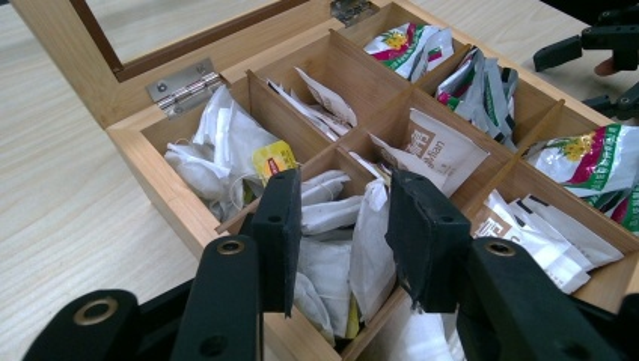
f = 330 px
1. Distance from the point at (480, 29) to the yellow tag at (272, 160)? Use inches. Format: JSON
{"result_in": 13.5}
2. Not the pixel distance, the real one: how far is the point at (202, 124) from the point at (198, 27)? Use inches. Format: JSON
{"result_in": 8.4}
3. Which is closer to the camera if you compare the point at (480, 29) and the point at (202, 124)? Format: JSON
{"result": "point at (202, 124)"}
4. Quick check: how far is the point at (303, 48) from the point at (174, 251)? Use inches. Format: JSON
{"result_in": 6.0}
5. distance the point at (336, 327) and the point at (492, 260)
Use inches. Format: JSON
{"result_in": 3.6}
6. For this image, determine the depth of the yellow tag at (272, 160). Use inches. Format: JSON
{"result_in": 6.8}
